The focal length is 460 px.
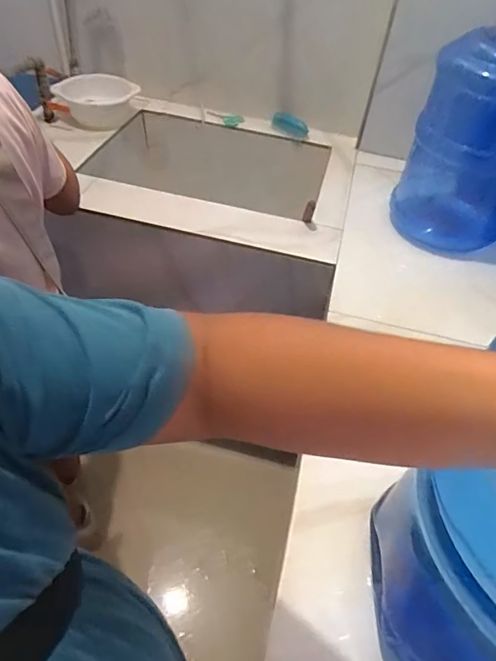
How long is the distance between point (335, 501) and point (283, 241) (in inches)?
23.33

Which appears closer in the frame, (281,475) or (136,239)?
(136,239)

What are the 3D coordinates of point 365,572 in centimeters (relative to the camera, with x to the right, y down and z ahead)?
(14.7, 30.2, 57.4)

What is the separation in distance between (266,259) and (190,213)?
20.1 centimetres

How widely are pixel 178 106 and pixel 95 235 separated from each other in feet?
2.07

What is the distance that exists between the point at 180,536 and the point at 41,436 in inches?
54.63

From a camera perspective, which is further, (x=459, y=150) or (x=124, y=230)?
(x=124, y=230)

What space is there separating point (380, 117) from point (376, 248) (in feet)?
1.45

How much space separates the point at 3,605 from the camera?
0.23 metres

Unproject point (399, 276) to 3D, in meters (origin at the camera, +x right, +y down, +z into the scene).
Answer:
(0.373, -0.132, 1.133)

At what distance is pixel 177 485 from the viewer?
1.56 meters

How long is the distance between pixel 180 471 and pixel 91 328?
1390 millimetres

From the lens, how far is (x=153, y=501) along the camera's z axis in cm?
154.3

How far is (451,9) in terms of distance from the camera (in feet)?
3.56

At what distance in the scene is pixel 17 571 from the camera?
24.1 cm

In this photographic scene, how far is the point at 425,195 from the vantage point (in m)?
1.04

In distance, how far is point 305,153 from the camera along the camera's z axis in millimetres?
1351

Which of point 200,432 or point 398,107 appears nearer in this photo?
point 200,432

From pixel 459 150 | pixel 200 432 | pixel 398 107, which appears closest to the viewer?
pixel 200 432

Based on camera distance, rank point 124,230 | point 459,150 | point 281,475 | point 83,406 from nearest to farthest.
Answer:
1. point 83,406
2. point 459,150
3. point 124,230
4. point 281,475

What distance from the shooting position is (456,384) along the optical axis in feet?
0.74

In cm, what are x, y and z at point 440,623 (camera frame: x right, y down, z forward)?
(17.0, 26.0, 40.7)

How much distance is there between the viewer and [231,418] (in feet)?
1.06
